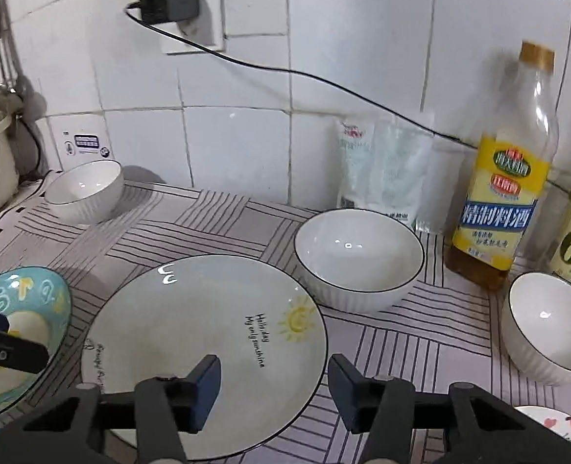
point (206, 234) camera range (centimetres): 43.0
point (326, 319) depth estimate (centimetres): 32.7
depth of point (90, 8) (centimetres): 39.2
point (295, 175) camera range (centimetres): 46.5
point (223, 100) depth value (centimetres): 43.3
